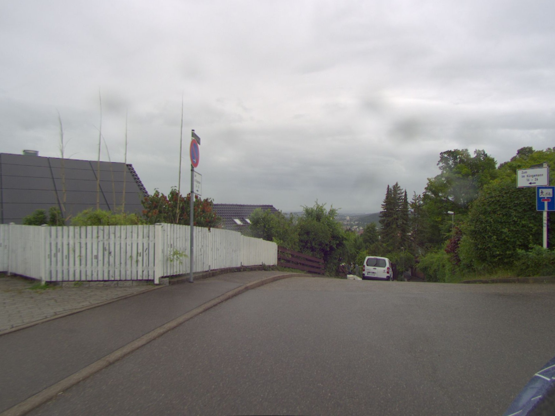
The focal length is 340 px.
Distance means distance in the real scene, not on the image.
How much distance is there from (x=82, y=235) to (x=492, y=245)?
10.8m

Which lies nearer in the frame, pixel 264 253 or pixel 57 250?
pixel 57 250

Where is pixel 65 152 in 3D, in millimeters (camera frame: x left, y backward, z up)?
(4166, -6642, 1058)

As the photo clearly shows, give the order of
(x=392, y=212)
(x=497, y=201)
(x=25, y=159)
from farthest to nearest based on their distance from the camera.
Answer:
(x=392, y=212)
(x=25, y=159)
(x=497, y=201)

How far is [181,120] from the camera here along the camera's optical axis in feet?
22.5

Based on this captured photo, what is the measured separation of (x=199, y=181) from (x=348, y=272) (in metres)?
20.8

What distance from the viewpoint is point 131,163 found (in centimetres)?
1796

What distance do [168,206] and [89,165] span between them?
9198 mm

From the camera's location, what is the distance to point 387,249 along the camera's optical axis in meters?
67.8

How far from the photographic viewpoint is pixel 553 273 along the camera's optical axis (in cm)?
870

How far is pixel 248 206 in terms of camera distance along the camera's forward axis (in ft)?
97.8

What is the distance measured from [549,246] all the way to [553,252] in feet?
3.21

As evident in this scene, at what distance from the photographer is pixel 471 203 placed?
11.1 metres

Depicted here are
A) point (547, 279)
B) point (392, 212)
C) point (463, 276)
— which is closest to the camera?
point (547, 279)

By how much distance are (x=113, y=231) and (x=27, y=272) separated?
210cm

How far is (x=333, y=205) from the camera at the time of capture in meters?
22.7

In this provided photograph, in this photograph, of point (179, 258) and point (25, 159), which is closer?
point (179, 258)

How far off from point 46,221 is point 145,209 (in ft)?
7.27

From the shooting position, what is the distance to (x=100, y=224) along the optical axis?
6.53m

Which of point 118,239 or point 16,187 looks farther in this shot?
point 16,187

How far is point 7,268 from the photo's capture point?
730cm

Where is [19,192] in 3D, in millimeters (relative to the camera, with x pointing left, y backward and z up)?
(9553, -12541, 551)

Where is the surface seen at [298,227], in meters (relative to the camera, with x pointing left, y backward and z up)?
(-1.24, -20.07, -1.12)
